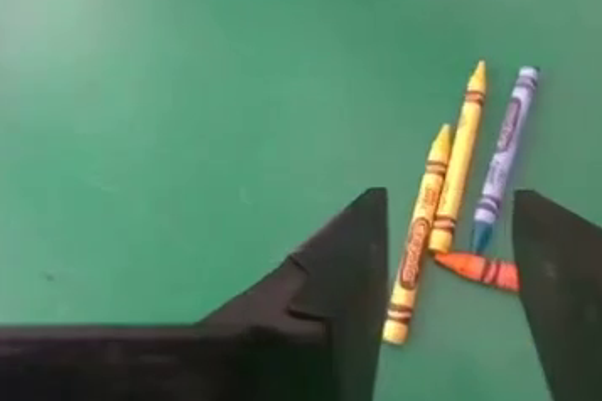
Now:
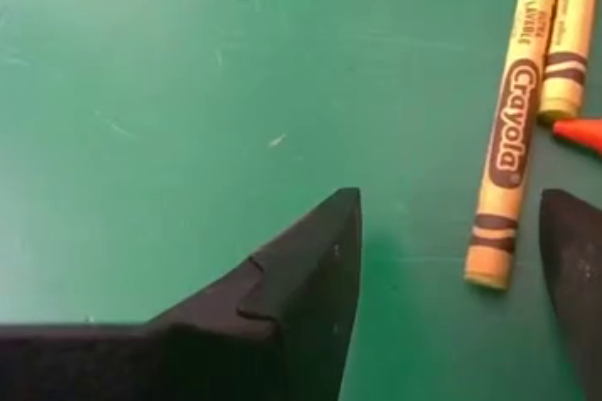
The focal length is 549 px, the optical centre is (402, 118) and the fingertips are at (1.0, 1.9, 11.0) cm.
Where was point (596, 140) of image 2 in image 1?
[455, 265]
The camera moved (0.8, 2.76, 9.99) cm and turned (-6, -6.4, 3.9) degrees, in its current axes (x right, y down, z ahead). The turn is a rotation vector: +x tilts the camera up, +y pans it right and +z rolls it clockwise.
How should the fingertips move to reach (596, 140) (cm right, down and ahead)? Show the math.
Match in image 1: (455, 265)
Lens distortion: small
Corrected for the turn = (455, 265) rotated by (6, 6.4, -3.9) degrees = (524, 201)
Parallax in x = 524 - 596 = -72 px
Pixels from centre = 524 - 402 = 122 px
Depth = (focal length · move right - pixels from centre · move ahead) / parallax = (549 · 0.8 - 122 · 9.99) / (-72) = (439.2 - 1218.78) / (-72) = -779.58 / (-72) = 10.8 cm
Right of the camera = (x - centre x) · depth / focal length = (596 - 402) · 10.8 / 549 = 3.8 cm
Down from the camera = (y - centre y) · depth / focal length = (140 - 118) · 10.8 / 549 = 0.4 cm
From the fingertips = (right, down, depth) - fingertips = (3.8, 0.4, 10.8) - (1.0, 1.9, 11.0) = (2.8, -1.5, -0.2) cm
Between the fingers? maybe
